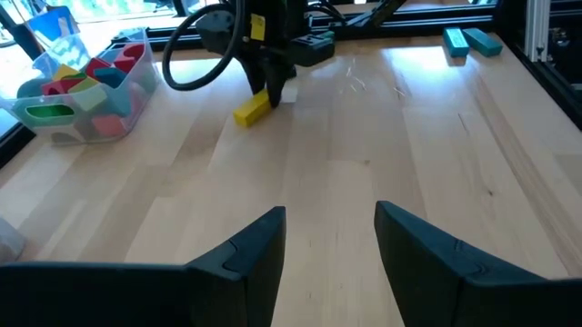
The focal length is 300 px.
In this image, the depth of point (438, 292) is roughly 6.5cm.
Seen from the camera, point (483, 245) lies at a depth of 24.9cm.
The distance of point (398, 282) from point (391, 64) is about 44.2cm.
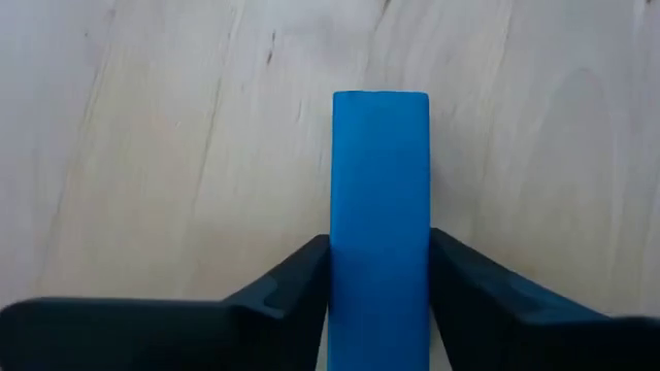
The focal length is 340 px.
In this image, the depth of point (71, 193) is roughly 11.1cm.
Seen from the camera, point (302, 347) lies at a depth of 6.5cm.
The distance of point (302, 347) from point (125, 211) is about 8.1cm.
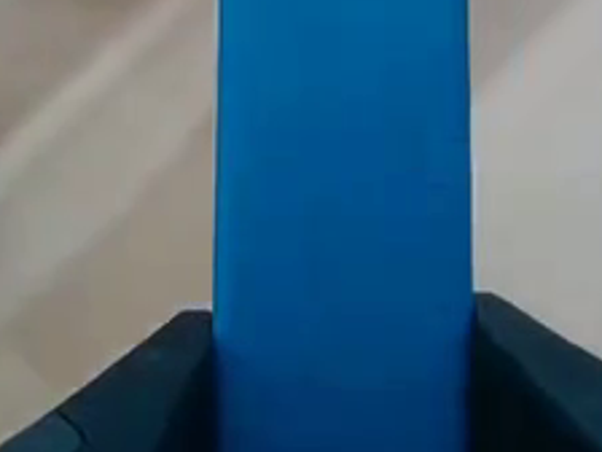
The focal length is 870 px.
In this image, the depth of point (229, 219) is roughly 9.4cm.
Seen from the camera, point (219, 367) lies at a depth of 9.2cm.
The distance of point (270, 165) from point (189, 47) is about 17.5cm.
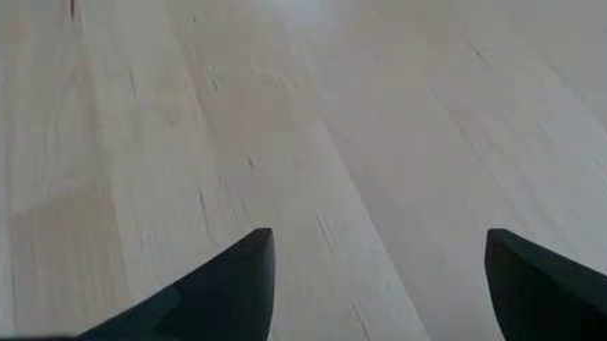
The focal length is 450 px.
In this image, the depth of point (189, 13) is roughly 23.6cm.
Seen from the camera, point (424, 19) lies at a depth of 20.0cm.
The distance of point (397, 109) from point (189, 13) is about 12.5cm.
